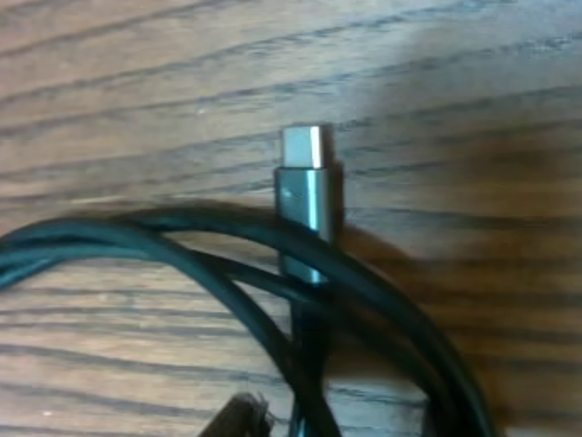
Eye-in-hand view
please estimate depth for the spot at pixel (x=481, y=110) 9.0 centimeters
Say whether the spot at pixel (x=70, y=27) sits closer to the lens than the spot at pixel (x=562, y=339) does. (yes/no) No
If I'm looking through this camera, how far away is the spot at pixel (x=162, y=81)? 10.8 centimeters
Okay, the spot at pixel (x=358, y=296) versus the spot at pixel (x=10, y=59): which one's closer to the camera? The spot at pixel (x=358, y=296)
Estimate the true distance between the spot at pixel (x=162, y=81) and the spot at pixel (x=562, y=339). 8.8 centimeters
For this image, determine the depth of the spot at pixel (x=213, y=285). 10.4 centimeters
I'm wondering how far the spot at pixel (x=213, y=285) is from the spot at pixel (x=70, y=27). 5.8 centimeters
